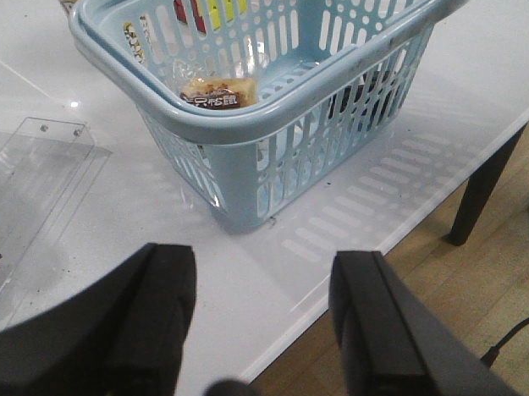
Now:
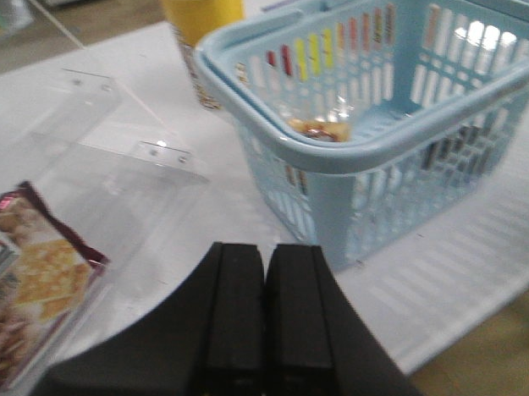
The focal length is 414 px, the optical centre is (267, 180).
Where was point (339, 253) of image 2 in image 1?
[253, 215]
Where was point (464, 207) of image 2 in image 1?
[370, 151]
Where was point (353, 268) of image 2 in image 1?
[266, 225]
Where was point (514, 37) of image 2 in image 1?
out of view
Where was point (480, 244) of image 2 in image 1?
[386, 185]
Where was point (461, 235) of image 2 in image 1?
[369, 179]
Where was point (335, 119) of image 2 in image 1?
[241, 74]
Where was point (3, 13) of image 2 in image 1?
out of view
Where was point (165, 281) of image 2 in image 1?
[73, 268]
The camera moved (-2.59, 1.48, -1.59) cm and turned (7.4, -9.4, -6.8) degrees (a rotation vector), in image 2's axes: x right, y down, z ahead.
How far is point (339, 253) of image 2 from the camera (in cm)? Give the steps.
Match in image 1: (253, 215)
Lens distortion: small
With the camera's turn undone = (253, 215) rotated by (-7.4, 9.4, 6.8) degrees = (314, 272)
Shift in x = 314 - 339 = -25 px
Pixels from centre = 314 - 267 = 47 px
Depth = (focal length × move right - pixels from centre × move ahead) / shift = (414 × (-2.59) - 47 × (-1.59)) / (-25) = (-1072.26 - (-74.73)) / (-25) = -997.53 / (-25) = 39.9 cm
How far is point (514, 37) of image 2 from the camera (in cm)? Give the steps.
Match in image 1: out of view, so can't triangulate
Estimated depth ≈ 42.6 cm
